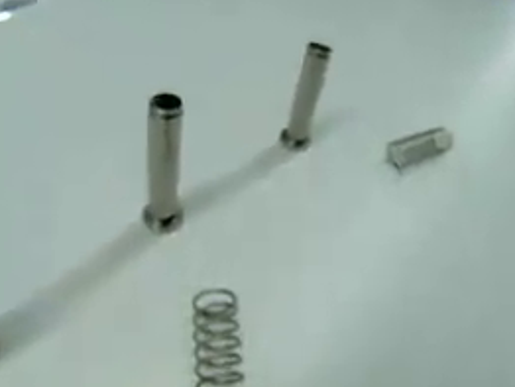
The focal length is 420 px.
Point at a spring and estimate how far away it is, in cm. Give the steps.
Position in the image: (219, 358)
Endpoints: (193, 368), (240, 366)
Apparent size = √((240 − 193)² + (368 − 366)²) = 47 px
Physical size ≈ 1.6 cm
Depth = focal length × physical size / apparent size = 420 × 1.6 / 47 = 14.3 cm
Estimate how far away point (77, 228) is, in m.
0.167
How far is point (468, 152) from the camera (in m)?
0.245
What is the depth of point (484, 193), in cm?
21.7
